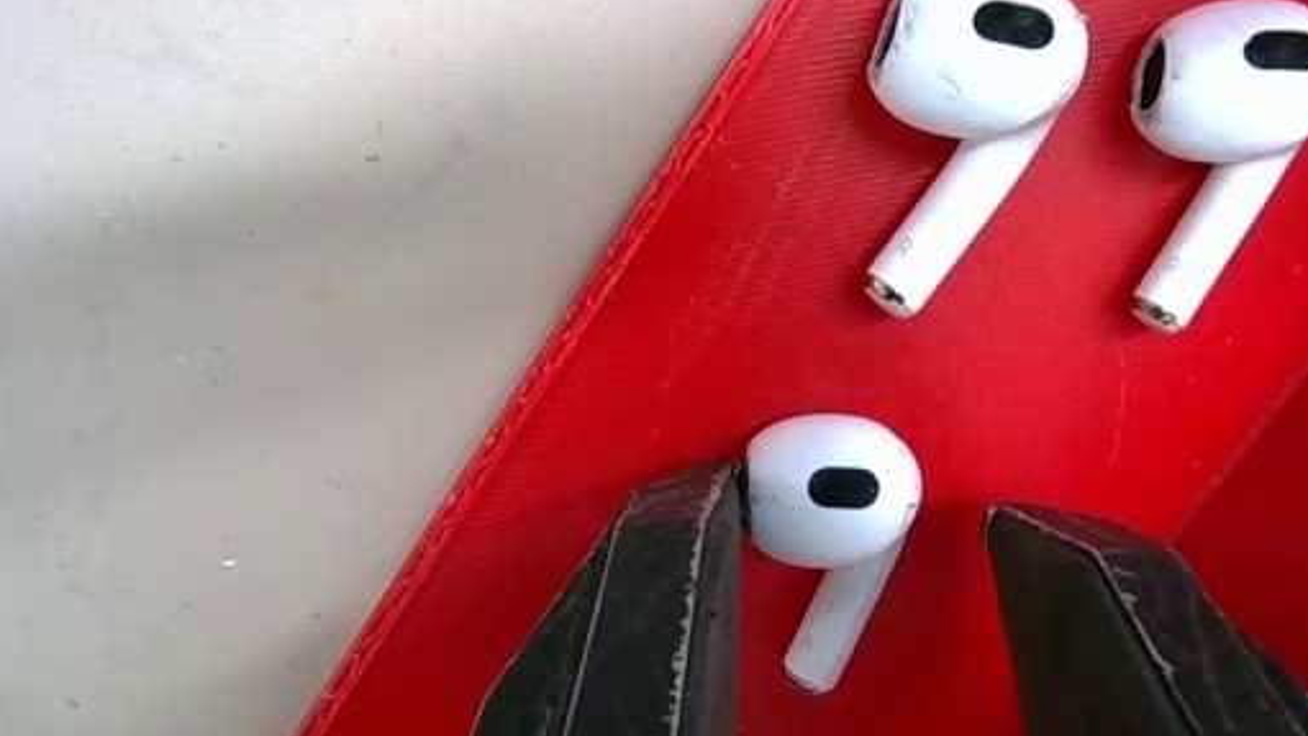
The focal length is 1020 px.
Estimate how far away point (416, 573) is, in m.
0.100
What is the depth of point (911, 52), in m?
0.085
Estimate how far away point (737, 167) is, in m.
0.094
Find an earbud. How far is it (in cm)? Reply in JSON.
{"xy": [981, 47], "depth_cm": 8.3}
